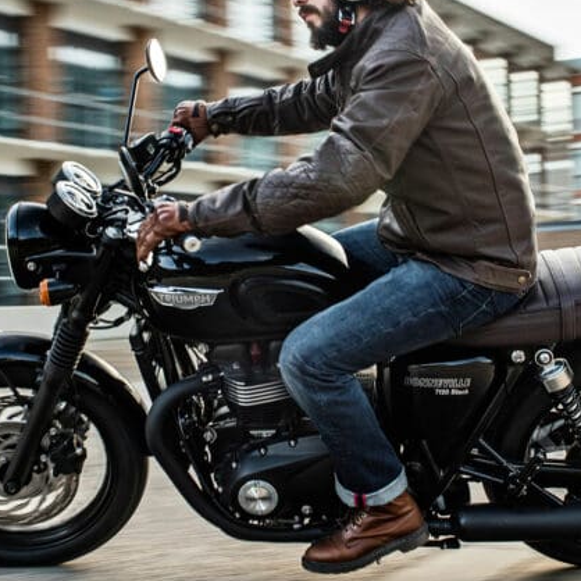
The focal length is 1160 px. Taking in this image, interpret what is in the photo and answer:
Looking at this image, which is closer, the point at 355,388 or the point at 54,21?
the point at 355,388

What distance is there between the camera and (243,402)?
3.65 m

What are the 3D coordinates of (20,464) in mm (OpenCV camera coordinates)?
(-912, 589, 3946)

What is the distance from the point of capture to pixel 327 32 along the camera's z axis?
351 centimetres

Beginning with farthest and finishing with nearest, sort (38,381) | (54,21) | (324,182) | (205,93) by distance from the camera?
(205,93), (54,21), (38,381), (324,182)

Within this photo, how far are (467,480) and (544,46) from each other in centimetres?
4237

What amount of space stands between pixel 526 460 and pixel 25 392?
170cm

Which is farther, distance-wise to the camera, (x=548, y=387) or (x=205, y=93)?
(x=205, y=93)

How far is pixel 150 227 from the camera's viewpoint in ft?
11.1

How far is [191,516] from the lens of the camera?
4969 mm

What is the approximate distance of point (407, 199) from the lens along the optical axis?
3508mm

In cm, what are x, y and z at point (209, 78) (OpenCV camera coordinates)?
(-207, -541, 2953)

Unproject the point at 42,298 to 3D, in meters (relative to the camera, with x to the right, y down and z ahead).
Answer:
(-0.80, 0.02, 3.74)

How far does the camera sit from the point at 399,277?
11.5 feet

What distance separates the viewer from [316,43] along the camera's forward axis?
3631 mm

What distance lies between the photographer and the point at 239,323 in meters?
3.62

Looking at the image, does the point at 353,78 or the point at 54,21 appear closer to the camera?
the point at 353,78

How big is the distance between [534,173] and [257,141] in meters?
17.8

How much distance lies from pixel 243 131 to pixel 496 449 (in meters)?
1.48

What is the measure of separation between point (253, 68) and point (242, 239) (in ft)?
91.3

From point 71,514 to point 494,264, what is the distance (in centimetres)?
177

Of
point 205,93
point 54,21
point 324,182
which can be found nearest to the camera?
point 324,182

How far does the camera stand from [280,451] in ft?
12.0
